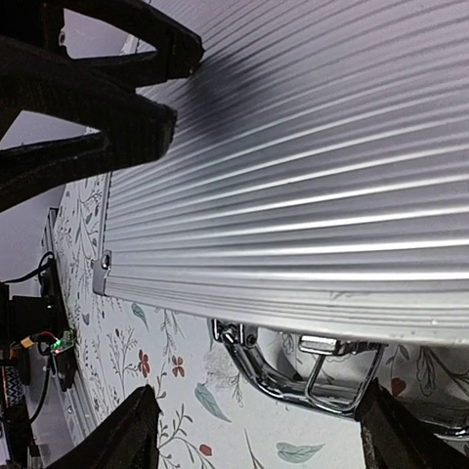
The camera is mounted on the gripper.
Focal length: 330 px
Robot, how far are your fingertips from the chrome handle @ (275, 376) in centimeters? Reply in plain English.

About 3.7 cm from the chrome handle @ (275, 376).

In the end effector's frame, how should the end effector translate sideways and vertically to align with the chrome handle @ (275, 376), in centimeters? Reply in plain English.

Move the gripper 0.8 cm right and 2.1 cm down.

